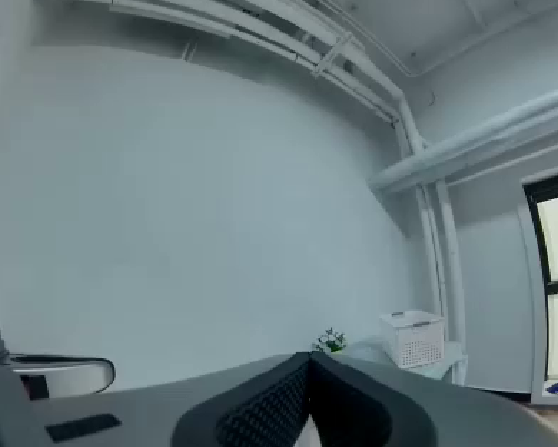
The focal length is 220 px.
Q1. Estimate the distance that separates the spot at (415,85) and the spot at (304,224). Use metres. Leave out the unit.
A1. 1.96

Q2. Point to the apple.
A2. no apple in view

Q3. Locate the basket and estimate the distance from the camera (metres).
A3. (417,338), 0.78m

